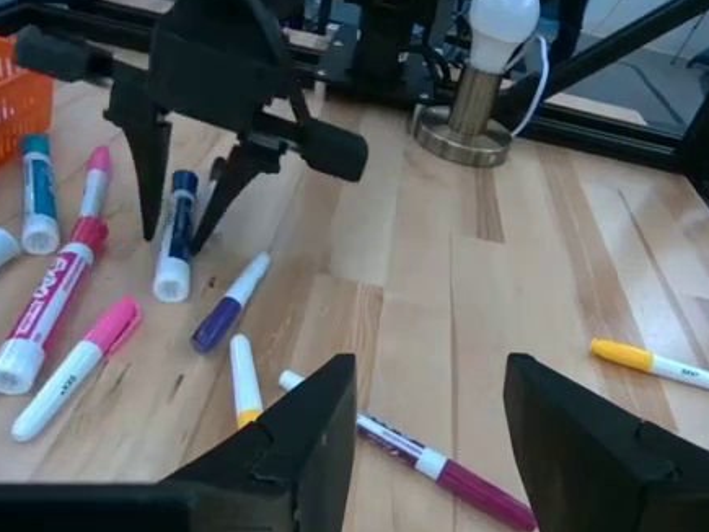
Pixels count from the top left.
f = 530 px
Input: If the gripper were to line up with the blue marker at pixel (171, 289), would it shift left or right?
Output: left
Input: How far does the purple marker at pixel (211, 332) sit to either side of the jaws?
Output: 101 mm left
Input: How far should I advance the hand so its fingertips are level with the purple marker at pixel (211, 332)?
Output: roughly 151 mm
